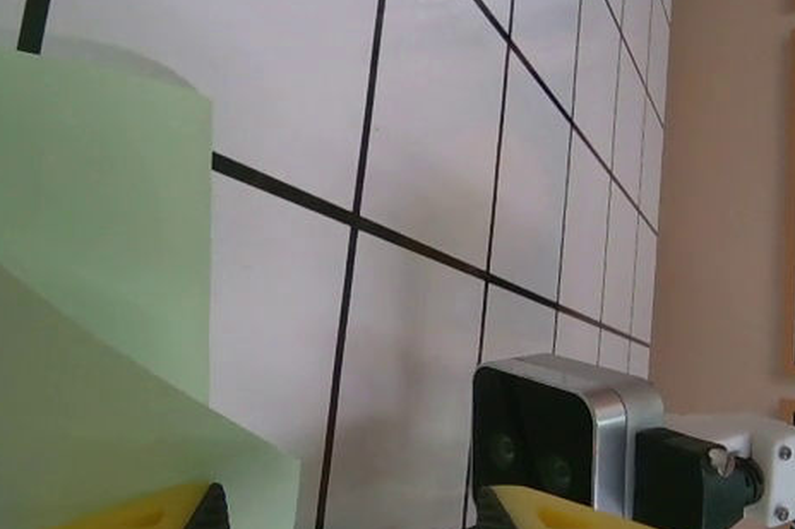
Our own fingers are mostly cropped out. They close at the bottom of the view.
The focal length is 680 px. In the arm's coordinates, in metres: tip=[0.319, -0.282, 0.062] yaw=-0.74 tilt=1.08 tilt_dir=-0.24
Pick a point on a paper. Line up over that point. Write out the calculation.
Paper: pixel (12, 201)
Where the gripper would land: (253, 492)
Error right in the picture: about -0.019 m
Error up in the picture: about 0.045 m
Picture right, in the arm's axes = (cos(yaw), sin(yaw)) = (cos(-0.74), sin(-0.74)) = (0.738, -0.674)
Picture up, in the arm's axes = (-sin(yaw), cos(yaw)) = (0.674, 0.738)
Move = error right * picture right + error up * picture up = -0.019 * (0.738, -0.674) + 0.045 * (0.674, 0.738) = (0.016, 0.046) m
Target = tip + move = (0.319, -0.282) + (0.016, 0.046) = (0.335, -0.236) m
Length of the move = sqrt(0.016^2 + 0.046^2) = 0.049 m
Already lined up (within 0.02 m)? 0.049 >= 0.02, so no
